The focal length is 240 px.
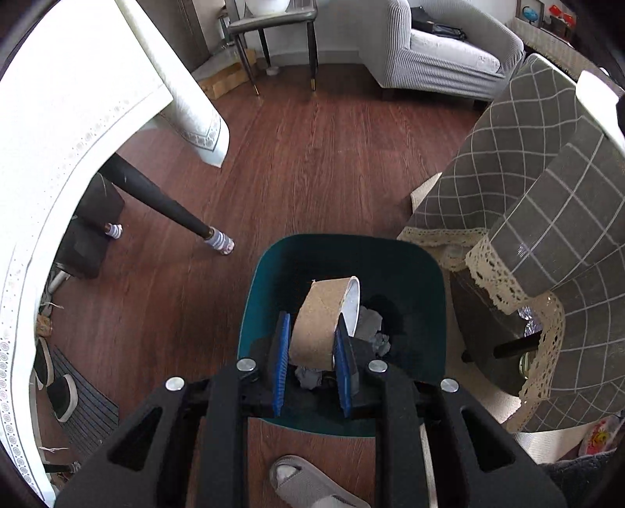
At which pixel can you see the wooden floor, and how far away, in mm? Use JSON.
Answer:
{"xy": [312, 164], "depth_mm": 731}

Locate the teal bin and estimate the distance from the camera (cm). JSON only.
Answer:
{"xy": [257, 296], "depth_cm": 27.8}

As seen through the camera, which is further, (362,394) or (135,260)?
(135,260)

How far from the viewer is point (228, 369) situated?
0.075 m

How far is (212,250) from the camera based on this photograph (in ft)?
2.061

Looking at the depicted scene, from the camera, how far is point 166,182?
0.791 meters

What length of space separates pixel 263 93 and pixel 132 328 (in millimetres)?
1209

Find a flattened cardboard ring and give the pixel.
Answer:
(318, 322)

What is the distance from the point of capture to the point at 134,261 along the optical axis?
64.6cm

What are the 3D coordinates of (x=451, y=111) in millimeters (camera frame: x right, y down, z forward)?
(680, -712, 847)

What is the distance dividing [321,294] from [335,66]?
1.569 m

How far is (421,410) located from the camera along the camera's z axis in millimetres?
63

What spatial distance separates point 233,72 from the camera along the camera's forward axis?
1.040 m

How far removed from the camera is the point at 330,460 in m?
0.380

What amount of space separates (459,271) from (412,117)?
30.29 inches

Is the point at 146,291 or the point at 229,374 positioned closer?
the point at 229,374

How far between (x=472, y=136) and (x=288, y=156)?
0.620 m

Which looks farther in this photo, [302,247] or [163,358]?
[163,358]

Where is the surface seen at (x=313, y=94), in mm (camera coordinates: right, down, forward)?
(13, -782, 953)

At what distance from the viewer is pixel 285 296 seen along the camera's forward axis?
373 millimetres
